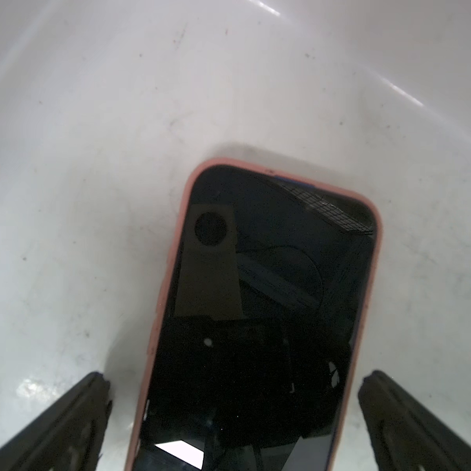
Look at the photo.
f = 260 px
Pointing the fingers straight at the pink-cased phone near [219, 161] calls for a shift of 0.8 cm left and 6.7 cm up.
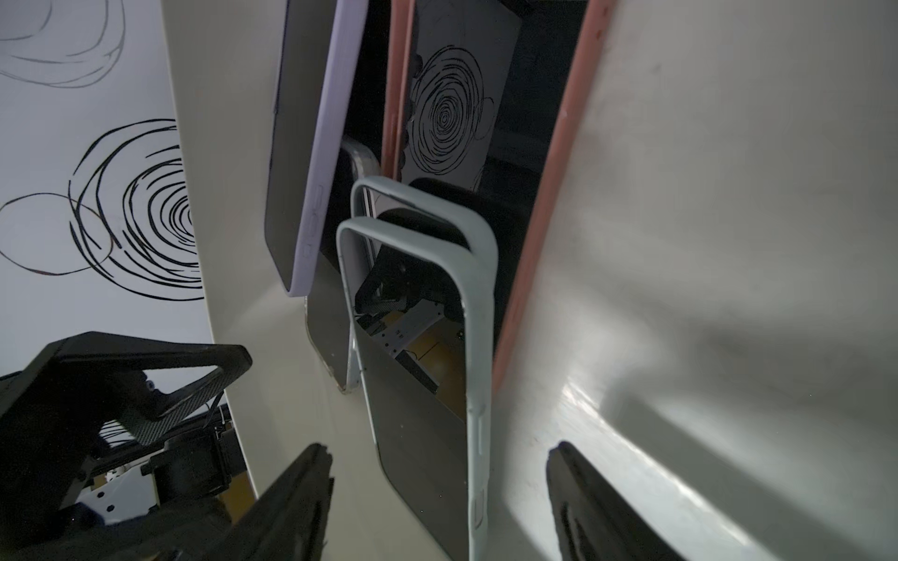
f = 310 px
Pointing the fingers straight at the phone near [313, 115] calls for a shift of 6.0 cm left and 8.7 cm up.
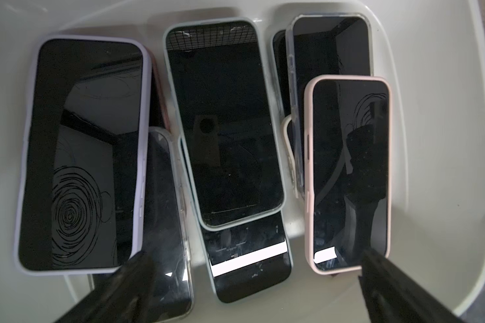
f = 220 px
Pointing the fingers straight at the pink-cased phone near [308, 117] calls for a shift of 4.2 cm right and 2.2 cm up.
